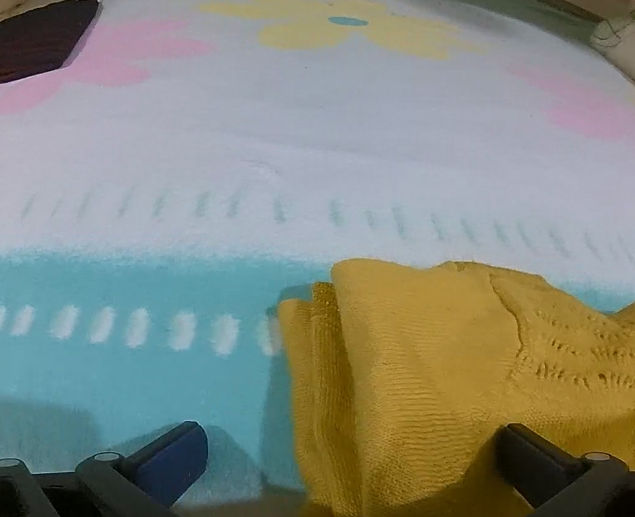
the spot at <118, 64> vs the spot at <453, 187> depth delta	3.6 in
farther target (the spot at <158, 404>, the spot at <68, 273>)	the spot at <68, 273>
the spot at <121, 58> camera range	13.6 in
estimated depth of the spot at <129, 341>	5.9 in
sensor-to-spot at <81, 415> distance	5.0 in
